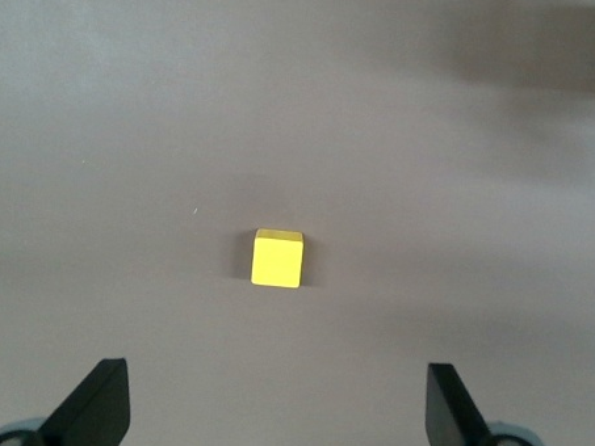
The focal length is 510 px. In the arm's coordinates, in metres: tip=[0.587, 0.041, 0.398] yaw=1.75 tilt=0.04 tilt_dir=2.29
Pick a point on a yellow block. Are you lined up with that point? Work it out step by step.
Yellow block: at (279, 248)
Going straight down, the gripper lands at: (291, 209)
Gap right in the picture ≈ -0.013 m
Gap up in the picture ≈ -0.033 m
Picture right, in the arm's axes = (cos(yaw), sin(yaw)) = (cos(1.75), sin(1.75)) = (-0.178, 0.984)
Picture up, in the arm's axes = (-sin(yaw), cos(yaw)) = (-0.984, -0.178)
Move = gap right × picture right + gap up × picture up = -0.013 × (-0.178, 0.984) + (-0.033) × (-0.984, -0.178) = (0.035, -0.007) m
Goal = tip + move = (0.587, 0.041) + (0.035, -0.007) = (0.622, 0.034) m
Distance to move = √(0.035² + (-0.007)²) = 0.036 m
Lined up (within 0.02 m)? 0.036 ≥ 0.02, so no
